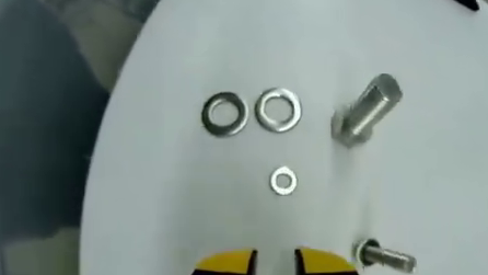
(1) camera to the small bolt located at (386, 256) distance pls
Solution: 10.7 cm
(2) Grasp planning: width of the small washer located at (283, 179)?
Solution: 1.9 cm
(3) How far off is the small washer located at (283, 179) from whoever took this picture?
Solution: 15.9 cm
